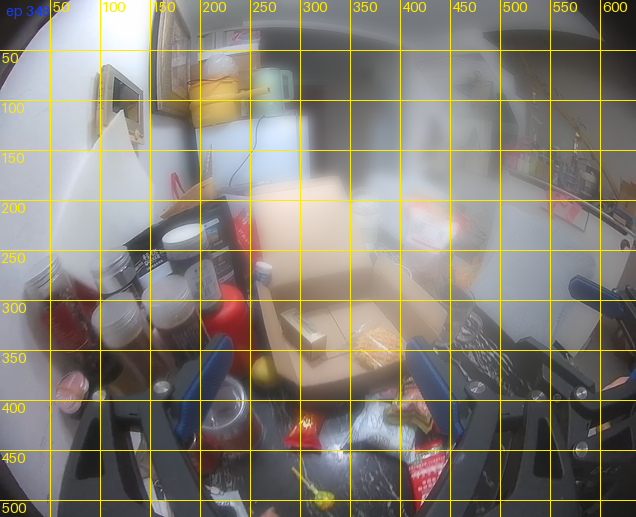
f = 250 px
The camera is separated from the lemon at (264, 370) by 0.356 metres.
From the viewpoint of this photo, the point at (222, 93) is 0.749 metres away.
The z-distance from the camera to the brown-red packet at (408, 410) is 0.275 metres.
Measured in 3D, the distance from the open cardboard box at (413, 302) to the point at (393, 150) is 2.032 metres.
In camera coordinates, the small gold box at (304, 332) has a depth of 0.425 metres.
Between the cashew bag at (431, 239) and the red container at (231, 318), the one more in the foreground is the red container.
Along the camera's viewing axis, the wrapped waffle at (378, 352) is 0.403 metres out.
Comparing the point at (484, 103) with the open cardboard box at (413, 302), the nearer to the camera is the open cardboard box at (413, 302).
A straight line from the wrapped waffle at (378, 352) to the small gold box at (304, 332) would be 0.136 metres long.
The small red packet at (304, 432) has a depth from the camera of 0.284 metres.
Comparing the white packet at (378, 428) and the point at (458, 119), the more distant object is the point at (458, 119).
